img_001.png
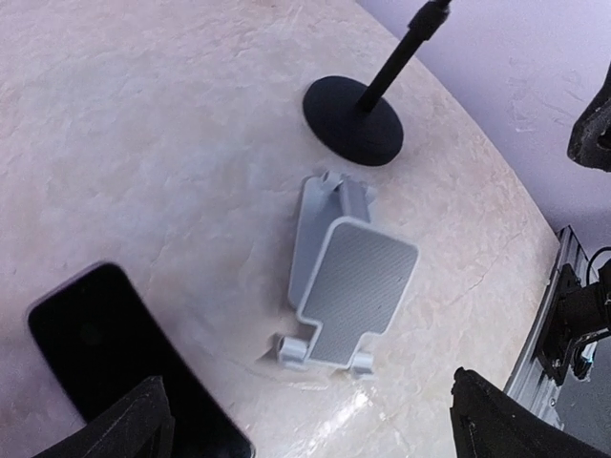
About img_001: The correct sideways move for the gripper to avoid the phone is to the right.
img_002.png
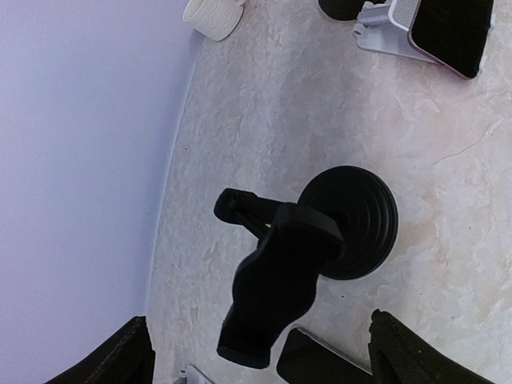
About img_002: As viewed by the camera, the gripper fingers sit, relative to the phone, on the left.
